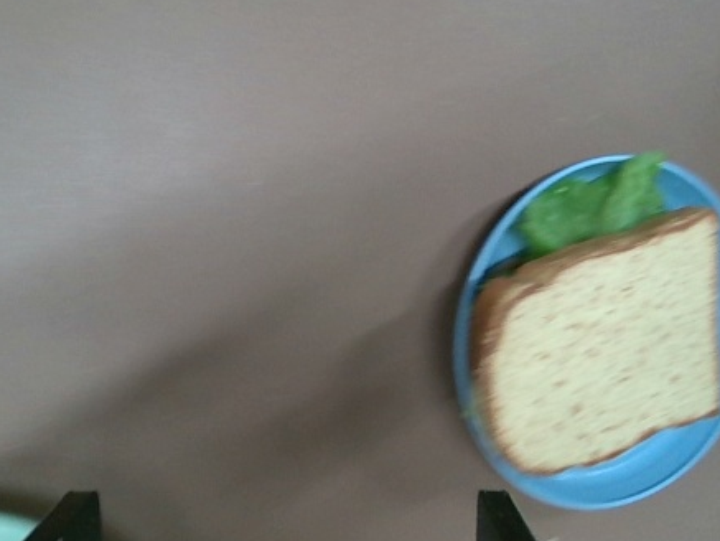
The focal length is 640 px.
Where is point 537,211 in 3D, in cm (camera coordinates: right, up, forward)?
(9.4, 3.1, 34.4)

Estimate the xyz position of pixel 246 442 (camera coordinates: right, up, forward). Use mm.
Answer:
(-58, -88, 324)

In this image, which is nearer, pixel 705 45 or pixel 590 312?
pixel 590 312

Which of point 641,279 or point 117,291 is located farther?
point 641,279

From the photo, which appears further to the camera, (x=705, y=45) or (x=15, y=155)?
(x=705, y=45)

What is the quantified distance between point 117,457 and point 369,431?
0.424 ft

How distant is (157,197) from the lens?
0.298 metres

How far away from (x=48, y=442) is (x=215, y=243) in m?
0.121

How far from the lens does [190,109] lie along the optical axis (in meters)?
0.300

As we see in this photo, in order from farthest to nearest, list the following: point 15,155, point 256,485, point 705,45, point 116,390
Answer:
point 705,45, point 256,485, point 116,390, point 15,155

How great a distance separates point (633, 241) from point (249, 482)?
0.227 metres

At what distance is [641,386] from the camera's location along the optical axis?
33.5cm

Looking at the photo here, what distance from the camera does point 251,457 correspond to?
0.325 metres

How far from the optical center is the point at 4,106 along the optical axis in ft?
0.897

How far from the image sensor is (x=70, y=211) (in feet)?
0.939

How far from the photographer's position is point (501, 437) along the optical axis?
1.006 feet

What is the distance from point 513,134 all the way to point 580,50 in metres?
0.065

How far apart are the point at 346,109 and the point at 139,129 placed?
103 mm

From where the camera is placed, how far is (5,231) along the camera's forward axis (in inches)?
10.96

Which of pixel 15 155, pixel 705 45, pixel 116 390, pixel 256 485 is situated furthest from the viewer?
pixel 705 45

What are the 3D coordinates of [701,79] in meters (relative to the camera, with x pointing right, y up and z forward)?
(0.207, 0.116, 0.394)

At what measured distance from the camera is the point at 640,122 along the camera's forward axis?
38.3cm
